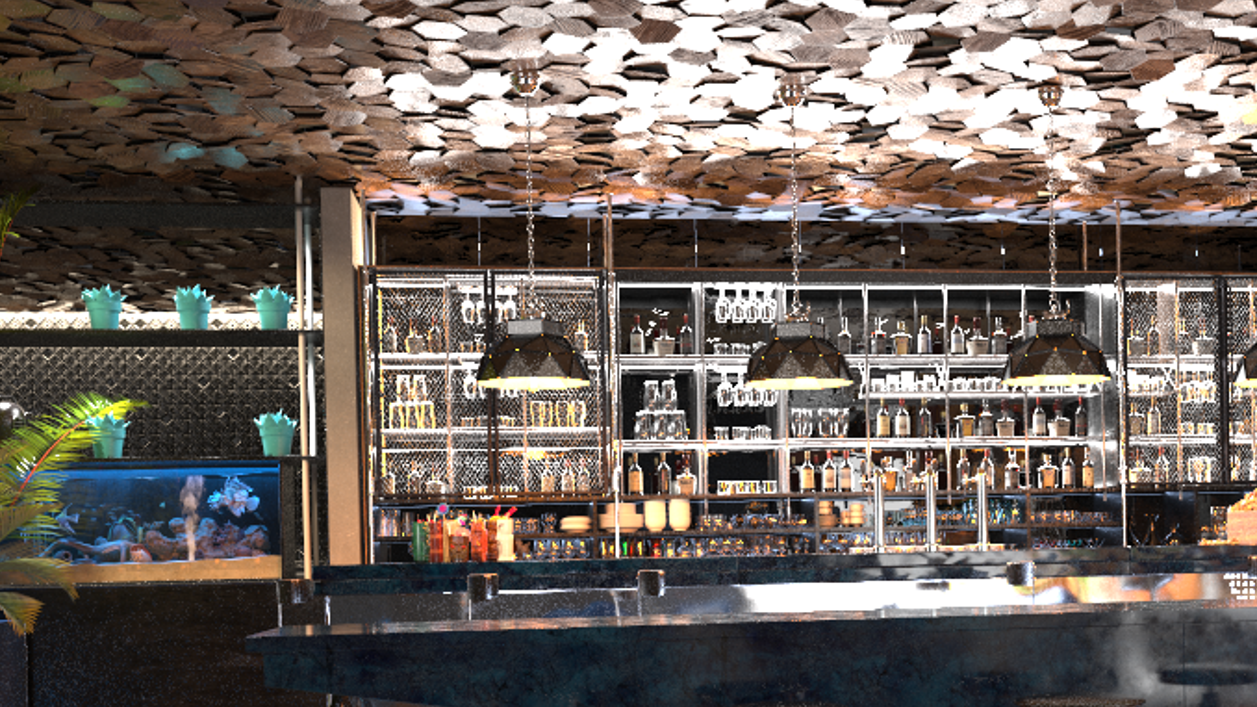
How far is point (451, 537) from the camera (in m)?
8.201
